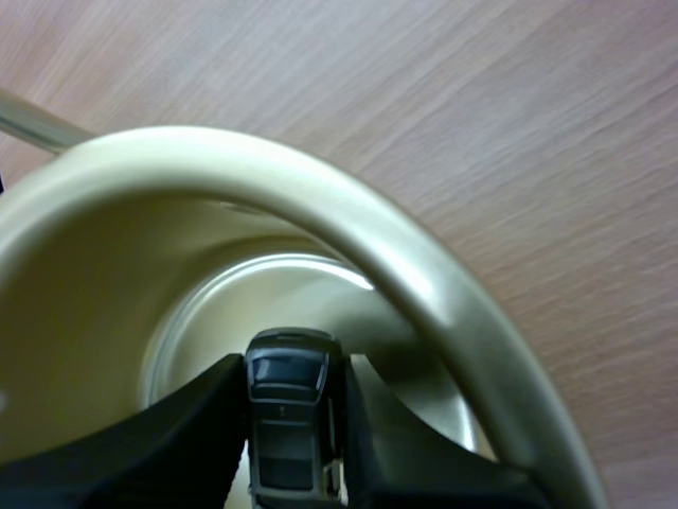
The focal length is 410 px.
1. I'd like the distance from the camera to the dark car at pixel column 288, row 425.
around 10.1 cm
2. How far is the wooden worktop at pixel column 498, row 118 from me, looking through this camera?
around 11.5 cm
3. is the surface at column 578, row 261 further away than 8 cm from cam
yes
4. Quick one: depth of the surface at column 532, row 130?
around 11.0 cm
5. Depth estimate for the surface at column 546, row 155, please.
around 10.9 cm
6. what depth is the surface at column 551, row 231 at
around 10.9 cm
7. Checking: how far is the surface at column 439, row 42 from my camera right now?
around 12.0 cm
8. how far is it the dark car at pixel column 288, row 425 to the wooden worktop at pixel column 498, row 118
around 10.0 cm
